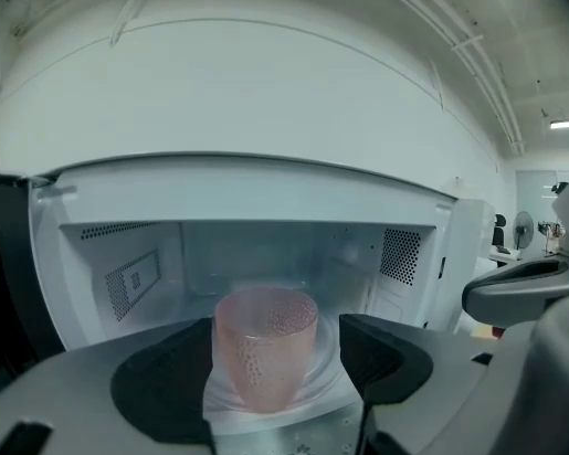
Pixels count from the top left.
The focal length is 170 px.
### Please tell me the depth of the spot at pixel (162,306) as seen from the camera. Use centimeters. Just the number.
22

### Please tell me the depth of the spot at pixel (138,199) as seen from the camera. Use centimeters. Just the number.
6

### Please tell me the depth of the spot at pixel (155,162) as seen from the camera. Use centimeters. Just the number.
6

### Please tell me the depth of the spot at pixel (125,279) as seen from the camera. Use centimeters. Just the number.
14

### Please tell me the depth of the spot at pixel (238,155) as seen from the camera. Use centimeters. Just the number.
7

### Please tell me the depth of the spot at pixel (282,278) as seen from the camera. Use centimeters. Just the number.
37

